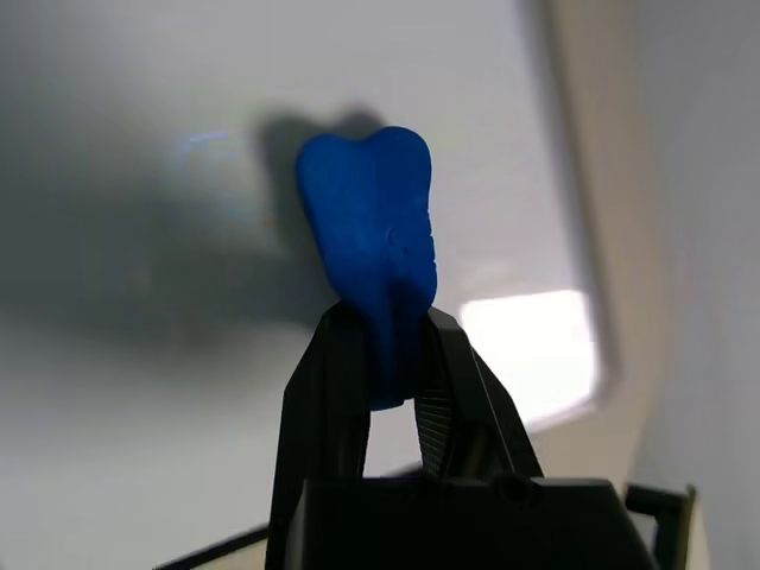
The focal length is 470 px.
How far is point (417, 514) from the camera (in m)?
0.06
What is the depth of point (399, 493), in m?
0.06
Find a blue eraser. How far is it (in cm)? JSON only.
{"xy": [365, 189], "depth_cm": 12.7}
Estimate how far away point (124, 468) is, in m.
0.15
